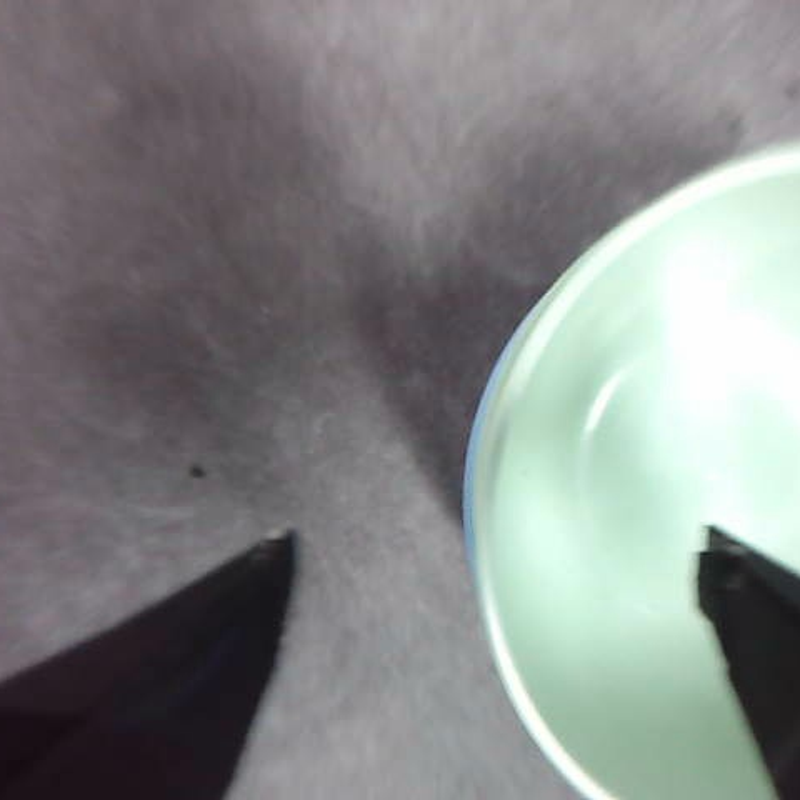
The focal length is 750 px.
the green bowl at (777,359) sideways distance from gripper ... right 8.2 cm
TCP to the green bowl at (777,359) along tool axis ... 9.8 cm
